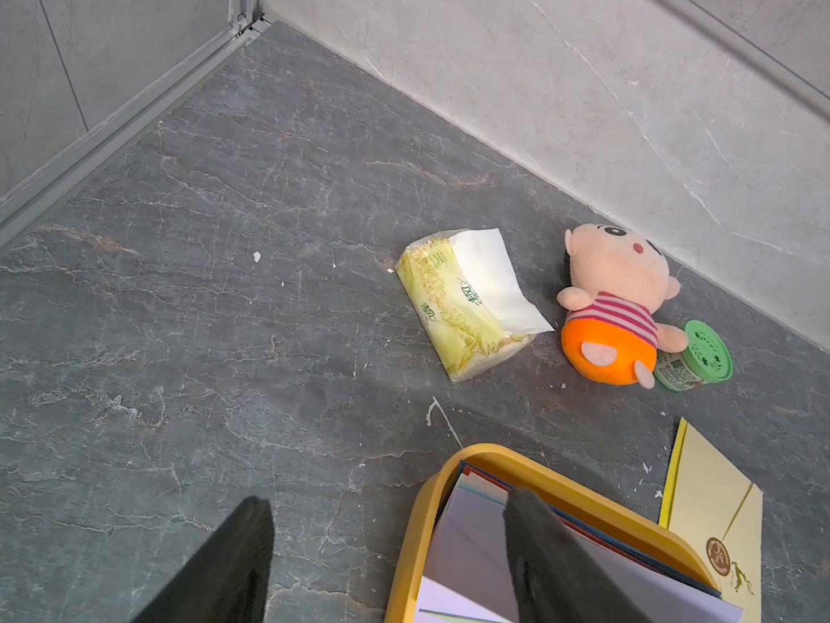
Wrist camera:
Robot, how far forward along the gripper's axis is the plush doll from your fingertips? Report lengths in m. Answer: 0.300 meters
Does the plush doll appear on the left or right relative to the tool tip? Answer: right
